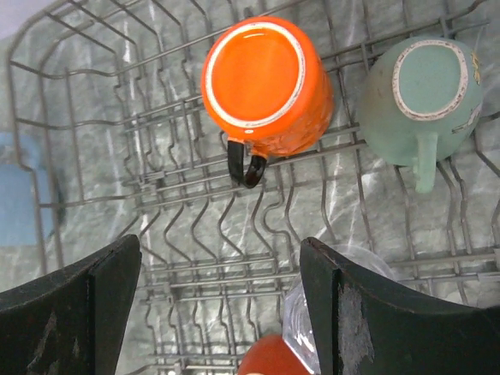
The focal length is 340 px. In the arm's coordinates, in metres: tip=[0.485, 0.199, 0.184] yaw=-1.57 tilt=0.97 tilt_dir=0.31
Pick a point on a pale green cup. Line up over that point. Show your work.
Pale green cup: at (419, 110)
Going straight down, the gripper lands at: (307, 225)
Offset right in the image ≈ 0.085 m
Offset up in the image ≈ 0.076 m
Image right, in the arm's axes = (cos(yaw), sin(yaw)) = (cos(-1.57), sin(-1.57)) = (0.001, -1.000)
Image up, in the arm's axes = (-sin(yaw), cos(yaw)) = (1.000, 0.001)
Move = offset right · image right + offset up · image up = 0.085 · (0.001, -1.000) + 0.076 · (1.000, 0.001) = (0.076, -0.085) m
Goal = tip + move = (0.485, 0.199) + (0.076, -0.085) = (0.561, 0.114) m
Distance to move = √(0.076² + (-0.085)²) = 0.114 m
Lined up already (within 0.02 m)? 0.114 ≥ 0.02, so no
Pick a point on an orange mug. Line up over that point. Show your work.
Orange mug: at (266, 90)
Going straight down, the gripper lands at: (307, 225)
Offset right in the image ≈ -0.006 m
Offset up in the image ≈ 0.092 m
Image right, in the arm's axes = (cos(yaw), sin(yaw)) = (cos(-1.57), sin(-1.57)) = (0.001, -1.000)
Image up, in the arm's axes = (-sin(yaw), cos(yaw)) = (1.000, 0.001)
Move = offset right · image right + offset up · image up = -0.006 · (0.001, -1.000) + 0.092 · (1.000, 0.001) = (0.092, 0.006) m
Goal = tip + move = (0.485, 0.199) + (0.092, 0.006) = (0.577, 0.205) m
Distance to move = √(0.092² + 0.006²) = 0.092 m
Lined up already (within 0.02 m)? 0.092 ≥ 0.02, so no
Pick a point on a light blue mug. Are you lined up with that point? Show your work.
Light blue mug: at (2, 222)
Going straight down, the gripper lands at: (307, 225)
Offset right in the image ≈ -0.304 m
Offset up in the image ≈ 0.000 m
Image right, in the arm's axes = (cos(yaw), sin(yaw)) = (cos(-1.57), sin(-1.57)) = (0.001, -1.000)
Image up, in the arm's axes = (-sin(yaw), cos(yaw)) = (1.000, 0.001)
Move = offset right · image right + offset up · image up = -0.304 · (0.001, -1.000) + 0.000 · (1.000, 0.001) = (0.000, 0.304) m
Goal = tip + move = (0.485, 0.199) + (0.000, 0.304) = (0.485, 0.503) m
Distance to move = √(0.000² + 0.304²) = 0.304 m
Lined up (within 0.02 m)? 0.304 ≥ 0.02, so no
